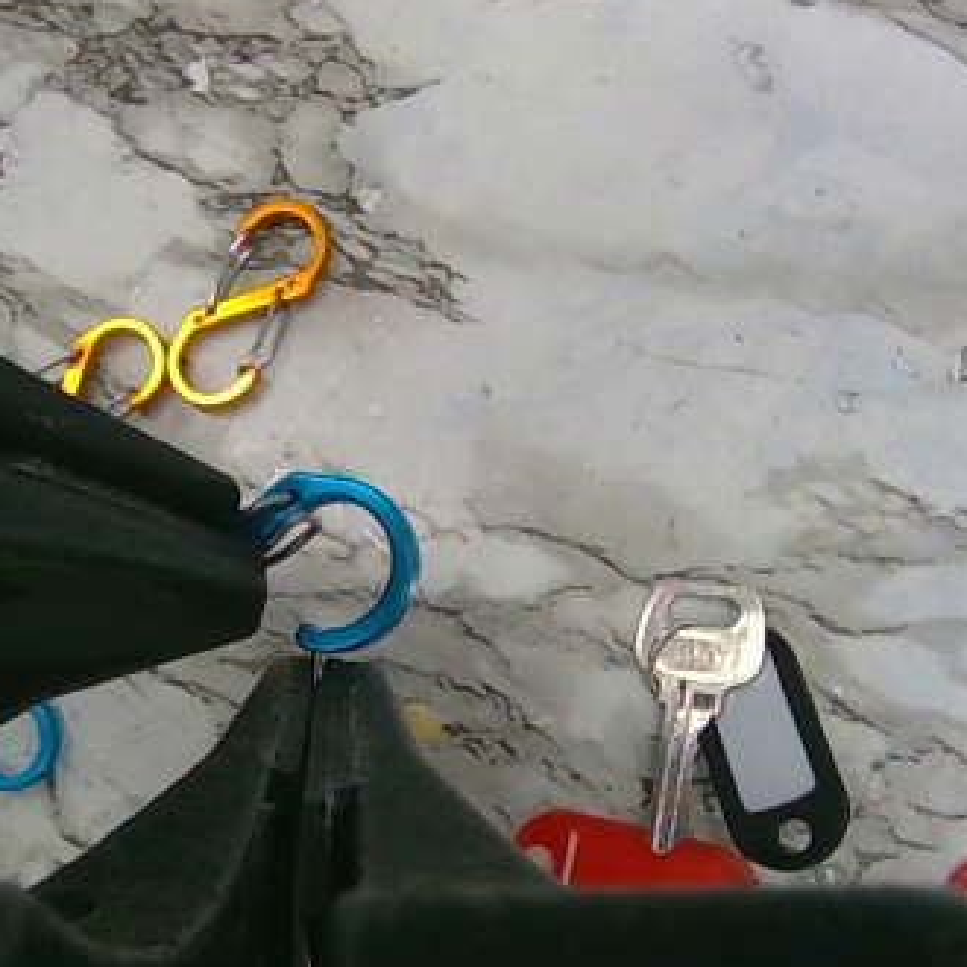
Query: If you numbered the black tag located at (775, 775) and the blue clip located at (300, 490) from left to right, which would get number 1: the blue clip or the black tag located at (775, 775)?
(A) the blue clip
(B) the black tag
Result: A
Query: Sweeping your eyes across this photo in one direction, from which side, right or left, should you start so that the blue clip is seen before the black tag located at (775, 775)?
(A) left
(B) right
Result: A
